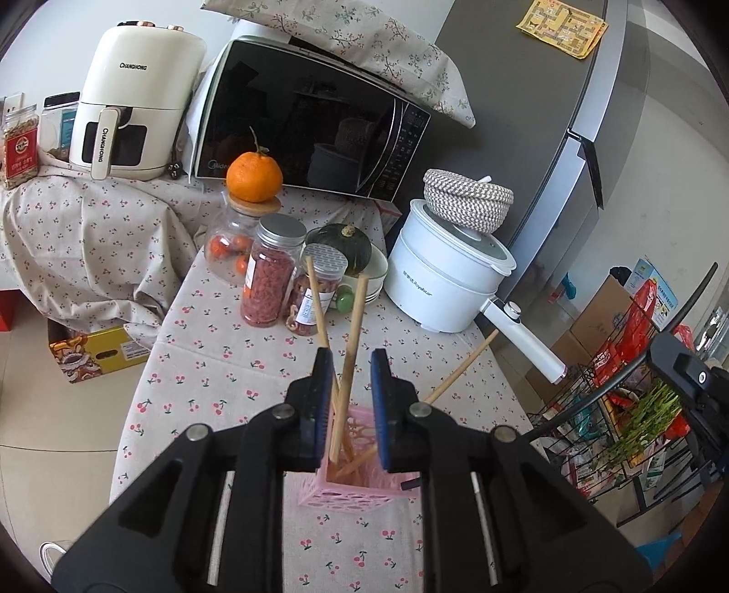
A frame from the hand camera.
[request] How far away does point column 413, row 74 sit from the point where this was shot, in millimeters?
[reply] 417mm
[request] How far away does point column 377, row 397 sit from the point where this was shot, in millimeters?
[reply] 93mm
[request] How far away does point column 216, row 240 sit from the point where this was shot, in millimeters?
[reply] 394mm
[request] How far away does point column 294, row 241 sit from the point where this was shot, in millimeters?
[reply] 302mm
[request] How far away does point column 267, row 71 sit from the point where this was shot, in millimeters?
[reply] 328mm
